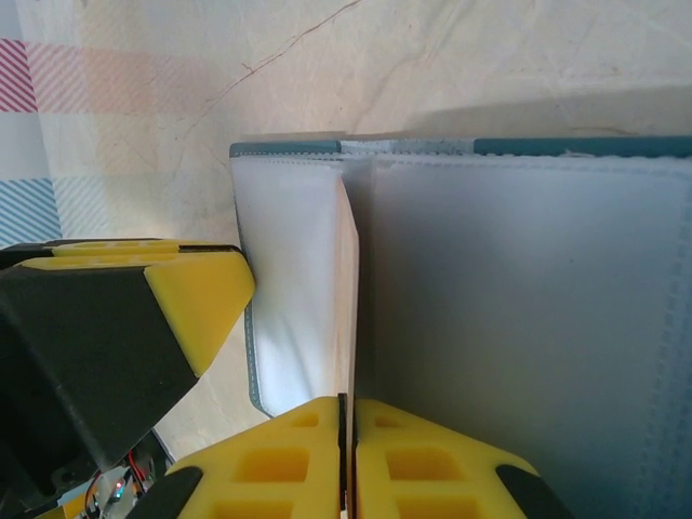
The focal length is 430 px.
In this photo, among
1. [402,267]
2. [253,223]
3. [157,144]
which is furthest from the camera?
[157,144]

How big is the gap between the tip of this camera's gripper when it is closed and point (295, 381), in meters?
0.057

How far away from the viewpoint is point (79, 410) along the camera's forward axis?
0.107 m

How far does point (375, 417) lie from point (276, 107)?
0.314ft

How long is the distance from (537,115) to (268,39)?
0.289ft

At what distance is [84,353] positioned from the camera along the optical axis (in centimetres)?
10.7

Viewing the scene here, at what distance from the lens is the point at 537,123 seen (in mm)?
72

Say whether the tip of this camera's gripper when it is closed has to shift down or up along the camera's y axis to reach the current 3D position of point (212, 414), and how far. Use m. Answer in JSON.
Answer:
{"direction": "down", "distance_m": 0.049}

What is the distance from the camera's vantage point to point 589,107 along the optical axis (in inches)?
2.58

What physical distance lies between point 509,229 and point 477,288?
0.014 m

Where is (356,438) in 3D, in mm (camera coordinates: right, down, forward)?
(3, 30, 71)

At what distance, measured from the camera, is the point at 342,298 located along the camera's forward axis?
0.114m

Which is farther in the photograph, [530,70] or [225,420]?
[225,420]

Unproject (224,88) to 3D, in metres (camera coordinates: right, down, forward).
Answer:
(-0.042, -0.062, 0.153)

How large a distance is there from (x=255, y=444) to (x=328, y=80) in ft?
0.288

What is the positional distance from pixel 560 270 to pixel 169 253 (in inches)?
4.48

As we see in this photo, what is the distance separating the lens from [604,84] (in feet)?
0.208

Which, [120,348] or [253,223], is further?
[253,223]

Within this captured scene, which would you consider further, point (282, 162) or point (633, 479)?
point (282, 162)

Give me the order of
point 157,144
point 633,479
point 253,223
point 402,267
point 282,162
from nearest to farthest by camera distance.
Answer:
point 633,479 → point 402,267 → point 282,162 → point 253,223 → point 157,144

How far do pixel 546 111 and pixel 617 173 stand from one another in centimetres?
1.6

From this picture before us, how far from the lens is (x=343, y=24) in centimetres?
10.2

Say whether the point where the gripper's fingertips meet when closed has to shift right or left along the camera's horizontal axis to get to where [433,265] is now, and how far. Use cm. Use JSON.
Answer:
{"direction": "right", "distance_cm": 1.8}

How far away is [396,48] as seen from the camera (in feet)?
0.299

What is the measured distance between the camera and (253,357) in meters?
0.171

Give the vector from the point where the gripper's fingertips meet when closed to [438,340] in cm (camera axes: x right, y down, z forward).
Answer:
(2.0, -1.8, 0.1)

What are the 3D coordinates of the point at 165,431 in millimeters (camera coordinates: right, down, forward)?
(-136, 133, 328)
